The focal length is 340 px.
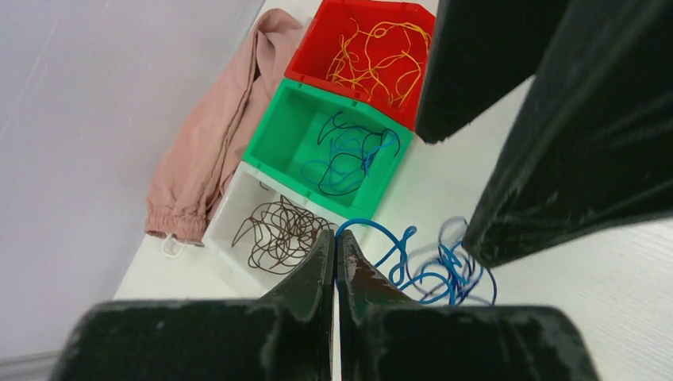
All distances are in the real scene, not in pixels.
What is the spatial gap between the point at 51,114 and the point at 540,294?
0.66 meters

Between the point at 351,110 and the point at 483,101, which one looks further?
the point at 351,110

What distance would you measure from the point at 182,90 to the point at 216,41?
0.11m

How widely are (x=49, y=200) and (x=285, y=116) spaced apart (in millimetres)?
404

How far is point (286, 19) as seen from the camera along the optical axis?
1.719ft

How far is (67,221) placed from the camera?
56.1 centimetres

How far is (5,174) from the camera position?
480 millimetres

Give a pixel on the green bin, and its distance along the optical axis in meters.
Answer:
[279, 131], 0.464 meters

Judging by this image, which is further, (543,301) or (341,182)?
(341,182)

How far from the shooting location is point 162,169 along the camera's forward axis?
58.0 cm

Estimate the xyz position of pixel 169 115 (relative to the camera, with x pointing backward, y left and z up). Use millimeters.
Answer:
(-616, 311, 138)

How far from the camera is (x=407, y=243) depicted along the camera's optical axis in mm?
393

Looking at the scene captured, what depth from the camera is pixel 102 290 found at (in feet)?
2.14

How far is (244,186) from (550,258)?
35.9 cm

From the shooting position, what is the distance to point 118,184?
599mm

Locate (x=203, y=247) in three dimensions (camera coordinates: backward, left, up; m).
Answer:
(-0.560, 0.226, -0.091)

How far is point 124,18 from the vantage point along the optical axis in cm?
50.8

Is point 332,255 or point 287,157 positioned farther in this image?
point 287,157
